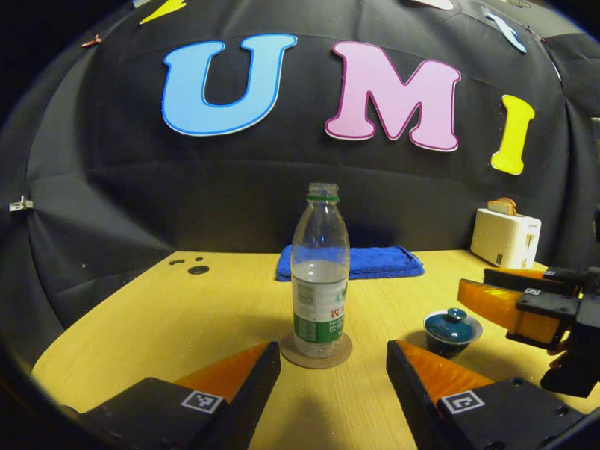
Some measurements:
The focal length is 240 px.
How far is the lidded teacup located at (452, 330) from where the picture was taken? Approximately 0.212 m.
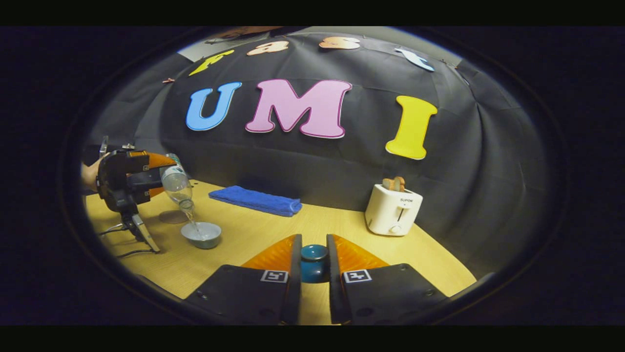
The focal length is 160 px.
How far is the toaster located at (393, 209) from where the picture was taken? Approximately 0.333 m.
